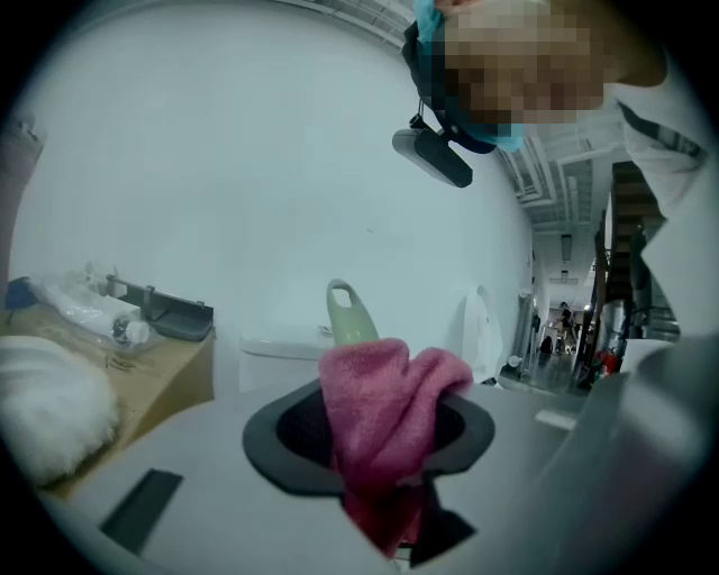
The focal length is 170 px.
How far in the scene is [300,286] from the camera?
475 mm

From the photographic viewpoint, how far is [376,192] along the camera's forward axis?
0.592m

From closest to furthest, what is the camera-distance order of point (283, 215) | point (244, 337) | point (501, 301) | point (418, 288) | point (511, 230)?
point (244, 337), point (283, 215), point (418, 288), point (501, 301), point (511, 230)

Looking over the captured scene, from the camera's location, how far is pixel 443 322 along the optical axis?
0.794 meters

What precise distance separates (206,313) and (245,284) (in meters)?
0.127

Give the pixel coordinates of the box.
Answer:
(156, 375)

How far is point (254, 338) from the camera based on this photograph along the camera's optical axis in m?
0.236

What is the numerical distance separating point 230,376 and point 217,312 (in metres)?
0.187

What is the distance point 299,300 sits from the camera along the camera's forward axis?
1.553 ft

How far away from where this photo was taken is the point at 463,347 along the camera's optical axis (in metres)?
0.704

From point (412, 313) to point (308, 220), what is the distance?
53.1 cm

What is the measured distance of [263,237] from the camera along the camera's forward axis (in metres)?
0.422

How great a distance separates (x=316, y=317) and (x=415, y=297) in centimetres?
41.2

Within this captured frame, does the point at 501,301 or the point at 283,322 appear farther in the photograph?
the point at 501,301

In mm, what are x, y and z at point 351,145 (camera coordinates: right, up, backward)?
(-39, 532, -532)

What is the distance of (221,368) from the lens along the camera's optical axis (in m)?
0.365

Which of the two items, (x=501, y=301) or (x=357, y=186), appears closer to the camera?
(x=357, y=186)

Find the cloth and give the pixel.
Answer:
[388, 416]

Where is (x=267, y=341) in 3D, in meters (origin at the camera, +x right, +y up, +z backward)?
(-0.149, -0.090, -0.243)
